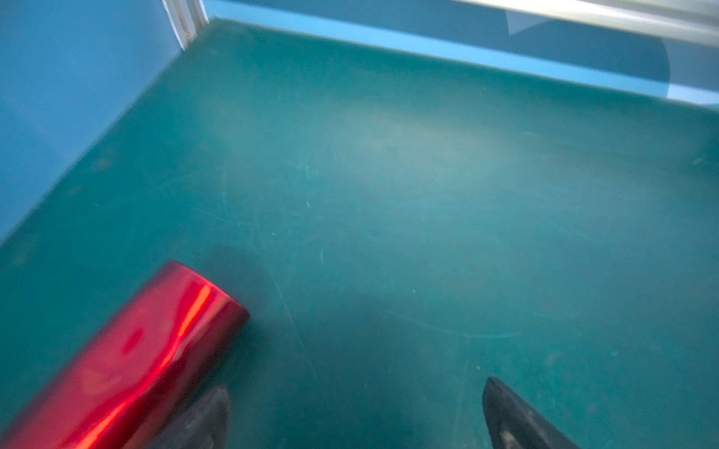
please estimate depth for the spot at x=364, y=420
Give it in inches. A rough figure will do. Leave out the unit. 5
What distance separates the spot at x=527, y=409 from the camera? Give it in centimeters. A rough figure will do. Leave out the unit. 7
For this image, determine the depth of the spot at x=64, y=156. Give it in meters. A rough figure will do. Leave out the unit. 0.21
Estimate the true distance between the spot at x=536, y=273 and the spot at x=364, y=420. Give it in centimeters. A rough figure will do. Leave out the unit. 15
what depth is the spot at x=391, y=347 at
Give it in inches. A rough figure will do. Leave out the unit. 6
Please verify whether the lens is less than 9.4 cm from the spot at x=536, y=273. No.
